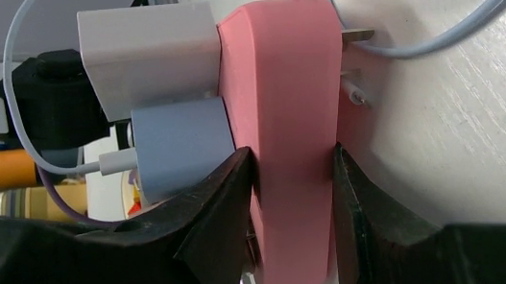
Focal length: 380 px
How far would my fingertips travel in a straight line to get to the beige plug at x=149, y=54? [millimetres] Distance is 72 mm.
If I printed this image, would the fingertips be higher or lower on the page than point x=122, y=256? The fingertips are higher in the image.
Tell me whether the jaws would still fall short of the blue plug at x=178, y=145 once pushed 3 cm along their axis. no
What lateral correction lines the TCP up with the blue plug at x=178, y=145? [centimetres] From here, 5.2 cm to the left.
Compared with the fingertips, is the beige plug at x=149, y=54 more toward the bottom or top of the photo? The beige plug at x=149, y=54 is nearer the top of the photo than the fingertips.
